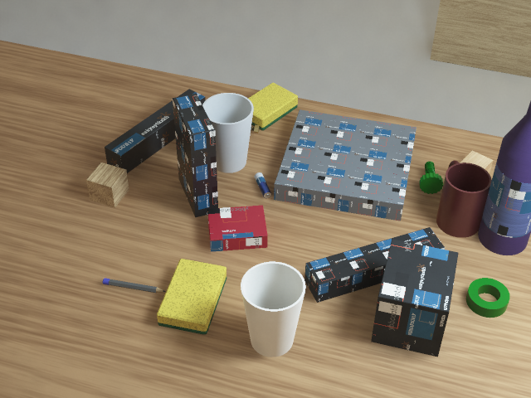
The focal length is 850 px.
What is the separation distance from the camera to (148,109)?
5.108ft

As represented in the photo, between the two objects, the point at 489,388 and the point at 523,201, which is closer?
the point at 489,388

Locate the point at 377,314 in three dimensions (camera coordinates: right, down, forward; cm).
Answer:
(14.9, 15.5, 113.6)

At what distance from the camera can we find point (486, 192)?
1.274 meters

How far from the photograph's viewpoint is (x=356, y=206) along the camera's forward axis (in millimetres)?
1350

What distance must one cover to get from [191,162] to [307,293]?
0.857 feet

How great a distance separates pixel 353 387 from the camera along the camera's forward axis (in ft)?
3.690

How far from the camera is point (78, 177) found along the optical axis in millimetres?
1421

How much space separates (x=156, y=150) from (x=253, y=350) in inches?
17.77

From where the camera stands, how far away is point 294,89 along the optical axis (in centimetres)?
299.0

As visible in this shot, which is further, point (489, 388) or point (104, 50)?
point (104, 50)

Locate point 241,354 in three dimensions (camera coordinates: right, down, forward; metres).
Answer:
(-0.034, 0.213, 1.162)

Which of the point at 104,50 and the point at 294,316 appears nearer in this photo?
the point at 294,316

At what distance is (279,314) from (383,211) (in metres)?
0.341

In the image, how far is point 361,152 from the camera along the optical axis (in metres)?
1.415

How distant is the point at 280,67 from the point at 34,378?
211.7cm

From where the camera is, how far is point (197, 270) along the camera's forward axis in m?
1.238
